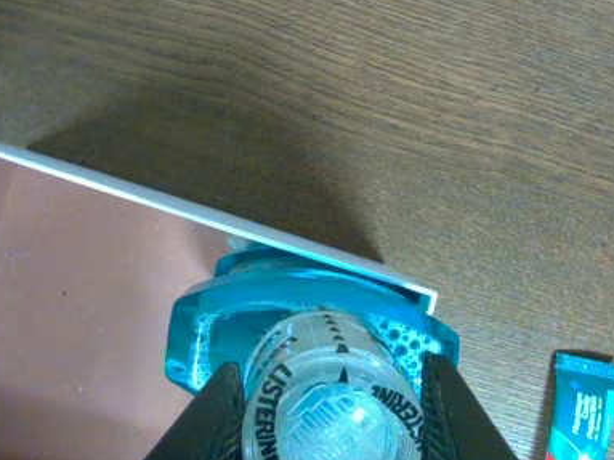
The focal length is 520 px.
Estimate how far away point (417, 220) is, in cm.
26.5
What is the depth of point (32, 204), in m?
0.257
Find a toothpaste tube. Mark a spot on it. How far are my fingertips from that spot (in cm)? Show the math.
Where the fingertips would meet: at (306, 391), depth ~ 9.5 cm
Toothpaste tube: at (589, 379), depth ~ 25.9 cm
Forward = object depth - fingertip depth = 25.9 - 9.5 = 16.4 cm
Right of the fingertips ~ 14.1 cm
Down from the fingertips ~ 5.5 cm
Straight-line distance = sqrt(forward**2 + right**2 + down**2) = sqrt(16.4**2 + 14.1**2 + 5.5**2) = 22.3 cm
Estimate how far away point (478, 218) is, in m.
0.266
